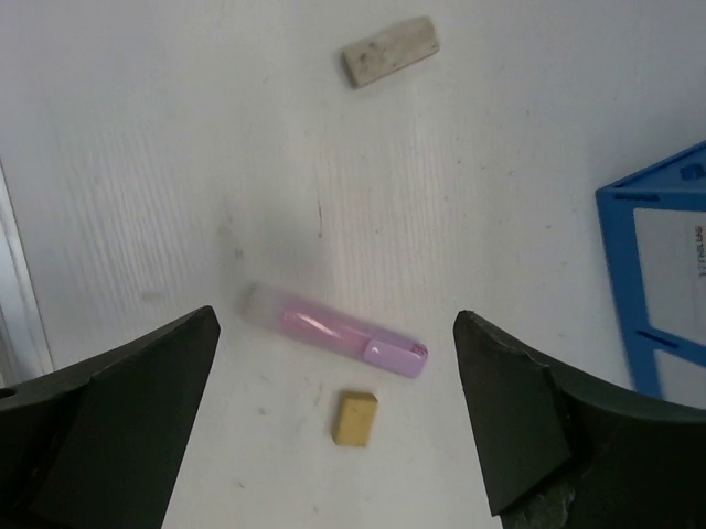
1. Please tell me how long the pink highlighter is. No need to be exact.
12 cm
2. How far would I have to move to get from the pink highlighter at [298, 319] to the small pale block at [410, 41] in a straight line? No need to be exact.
17 cm
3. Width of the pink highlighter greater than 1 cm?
Yep
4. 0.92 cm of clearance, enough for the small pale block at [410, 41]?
Nope
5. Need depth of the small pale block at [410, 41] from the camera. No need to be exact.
24 cm
